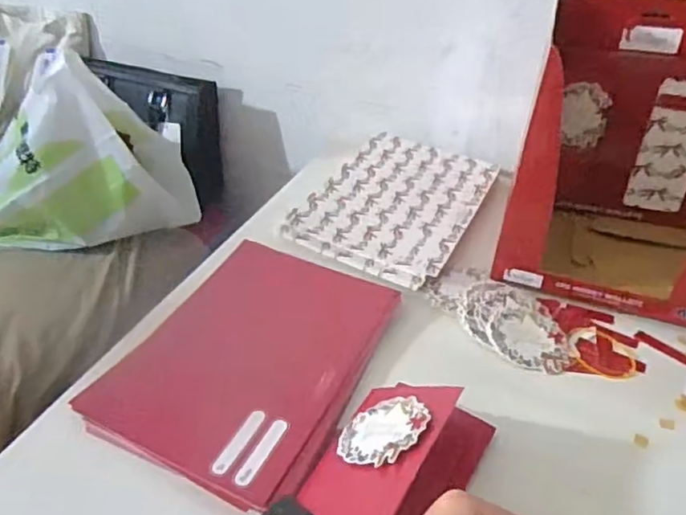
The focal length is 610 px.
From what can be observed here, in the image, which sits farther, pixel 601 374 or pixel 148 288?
pixel 148 288

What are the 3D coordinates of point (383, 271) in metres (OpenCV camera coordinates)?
(0.040, 0.014, 0.633)

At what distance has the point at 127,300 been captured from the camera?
777 mm

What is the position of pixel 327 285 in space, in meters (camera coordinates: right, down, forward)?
(-0.017, 0.028, 0.602)

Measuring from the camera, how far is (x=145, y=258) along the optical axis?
0.816 m

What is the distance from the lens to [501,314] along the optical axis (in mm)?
596

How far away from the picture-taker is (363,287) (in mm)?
604

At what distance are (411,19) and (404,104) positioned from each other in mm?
114

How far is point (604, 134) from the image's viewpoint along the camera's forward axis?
717 mm

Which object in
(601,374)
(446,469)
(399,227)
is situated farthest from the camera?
(399,227)

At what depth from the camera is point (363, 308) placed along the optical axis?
1.905ft

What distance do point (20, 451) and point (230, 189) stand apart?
628mm

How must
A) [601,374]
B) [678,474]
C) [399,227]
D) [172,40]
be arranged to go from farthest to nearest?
[172,40]
[399,227]
[601,374]
[678,474]

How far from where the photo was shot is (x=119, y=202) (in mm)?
795

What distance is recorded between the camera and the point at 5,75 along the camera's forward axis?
40.48 inches

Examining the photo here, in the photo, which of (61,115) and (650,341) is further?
(61,115)

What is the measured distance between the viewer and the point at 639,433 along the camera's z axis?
1.685 ft

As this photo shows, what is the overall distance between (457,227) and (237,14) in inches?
18.86

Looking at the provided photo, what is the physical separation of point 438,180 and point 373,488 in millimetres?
458

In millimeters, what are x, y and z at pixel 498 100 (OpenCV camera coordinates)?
(198, -202, 813)

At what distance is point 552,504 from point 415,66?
598 mm

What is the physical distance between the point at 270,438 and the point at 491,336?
231mm
